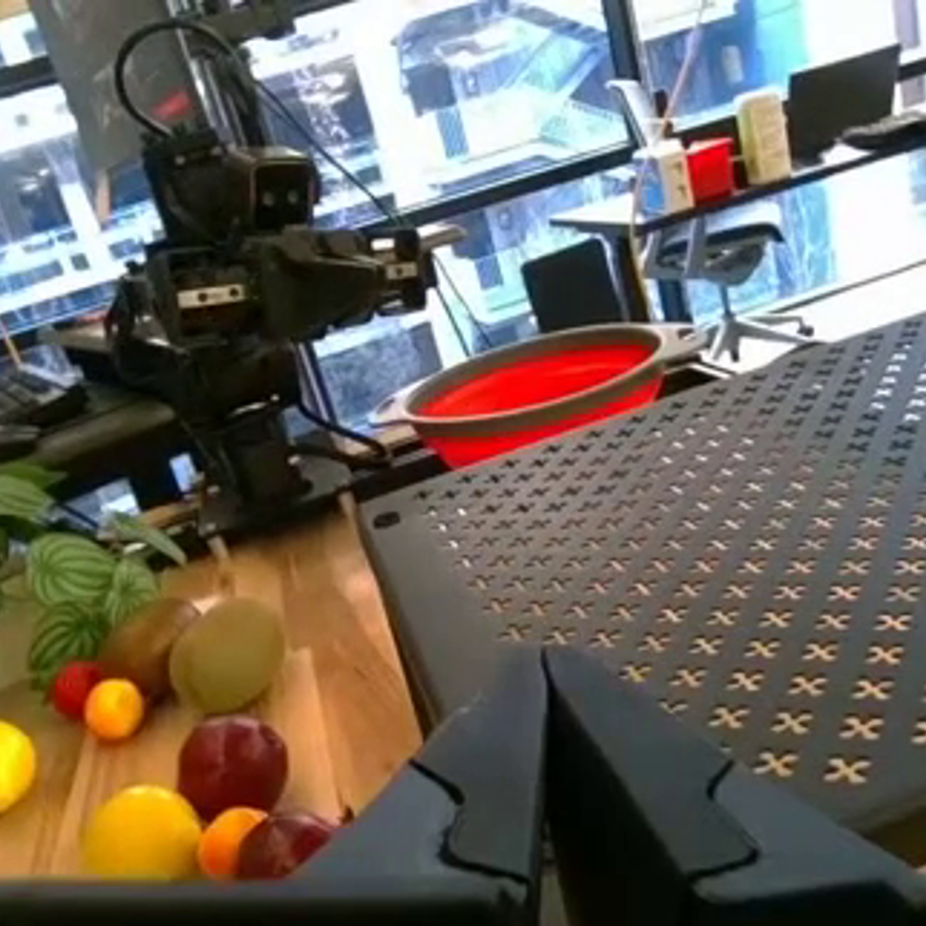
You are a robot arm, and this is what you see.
Operator: Which lateral side of the lemon located at (142,835), as seen in the photo, are the fingertips on?
Robot: Right
Operator: To move the red fruit located at (231,760) onto the spot where the lemon located at (142,835) is, which way and how far in camera left/right, up/down and forward/back?
Robot: 28 mm to the left, 22 mm down and 33 mm back
